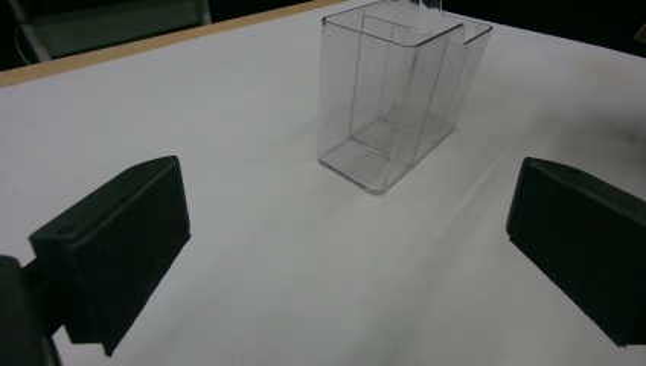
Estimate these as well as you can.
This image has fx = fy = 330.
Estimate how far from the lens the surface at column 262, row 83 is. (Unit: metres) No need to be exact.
0.36 m
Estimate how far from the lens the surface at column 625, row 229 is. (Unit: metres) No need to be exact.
0.05 m
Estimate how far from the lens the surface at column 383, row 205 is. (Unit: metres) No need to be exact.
0.22 m
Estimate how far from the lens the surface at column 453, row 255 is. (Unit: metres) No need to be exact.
0.19 m
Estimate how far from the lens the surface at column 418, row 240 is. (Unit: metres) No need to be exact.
0.20 m
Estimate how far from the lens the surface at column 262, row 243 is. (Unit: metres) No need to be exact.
0.20 m
